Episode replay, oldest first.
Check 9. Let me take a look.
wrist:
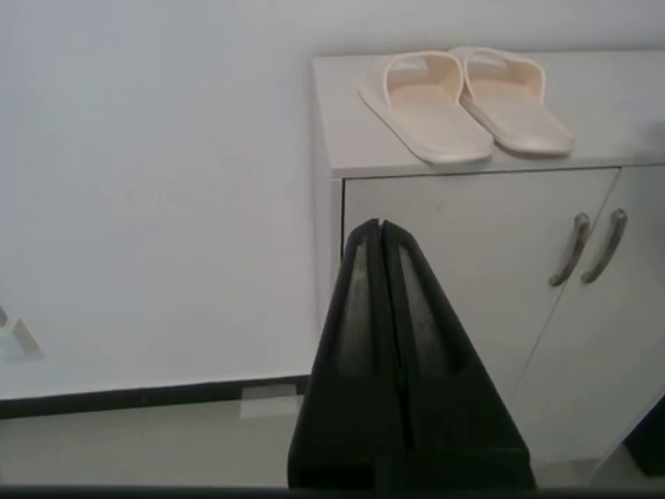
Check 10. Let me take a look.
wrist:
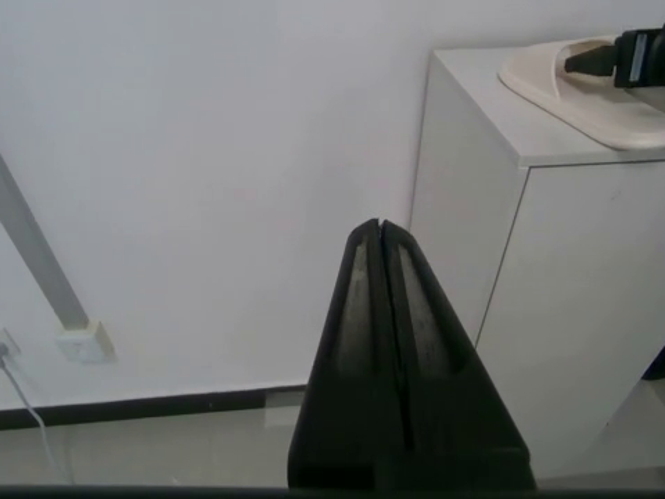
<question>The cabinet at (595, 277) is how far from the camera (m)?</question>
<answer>0.401 m or so.</answer>
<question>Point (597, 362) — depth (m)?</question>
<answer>0.502 m or so.</answer>
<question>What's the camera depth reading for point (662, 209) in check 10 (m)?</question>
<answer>About 0.358 m.</answer>
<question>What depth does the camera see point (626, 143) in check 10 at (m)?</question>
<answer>That's 0.310 m.</answer>
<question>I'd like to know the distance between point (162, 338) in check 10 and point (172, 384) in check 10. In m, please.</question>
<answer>Around 0.134 m.</answer>
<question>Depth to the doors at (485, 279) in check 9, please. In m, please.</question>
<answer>0.435 m.</answer>
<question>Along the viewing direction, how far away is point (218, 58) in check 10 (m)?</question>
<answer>Close to 0.511 m.</answer>
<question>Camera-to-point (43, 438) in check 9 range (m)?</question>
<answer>The depth is 0.897 m.</answer>
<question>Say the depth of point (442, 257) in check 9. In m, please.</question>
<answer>It's 0.405 m away.</answer>
